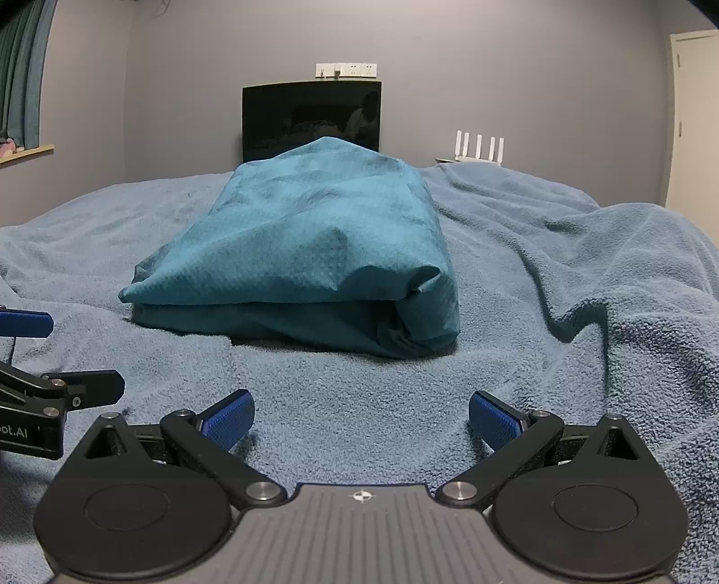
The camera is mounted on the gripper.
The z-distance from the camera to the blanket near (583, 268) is 31.1 centimeters.
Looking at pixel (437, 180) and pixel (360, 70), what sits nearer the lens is pixel (437, 180).
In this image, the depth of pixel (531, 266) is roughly 31.1 centimeters.
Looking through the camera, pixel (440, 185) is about 70.1 centimeters away.
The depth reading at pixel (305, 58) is 157.4 centimeters.
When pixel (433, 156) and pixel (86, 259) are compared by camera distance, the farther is pixel (433, 156).
